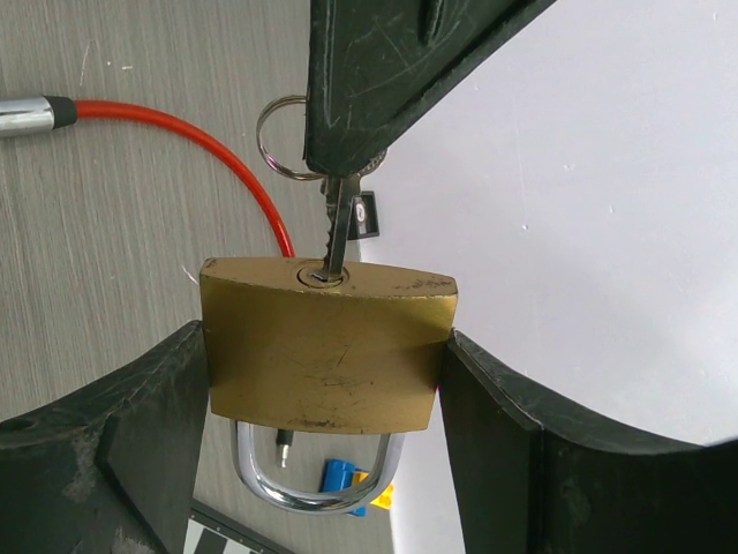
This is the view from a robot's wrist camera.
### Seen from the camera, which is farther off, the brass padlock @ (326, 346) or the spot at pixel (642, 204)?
spot at pixel (642, 204)

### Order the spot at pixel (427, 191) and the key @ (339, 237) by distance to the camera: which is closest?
key @ (339, 237)

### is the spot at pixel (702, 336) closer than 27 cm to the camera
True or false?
False.

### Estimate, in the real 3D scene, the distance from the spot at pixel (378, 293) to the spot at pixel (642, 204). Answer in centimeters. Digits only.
59

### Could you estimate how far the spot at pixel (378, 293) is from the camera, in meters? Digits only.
0.13

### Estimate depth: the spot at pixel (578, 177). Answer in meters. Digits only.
0.64

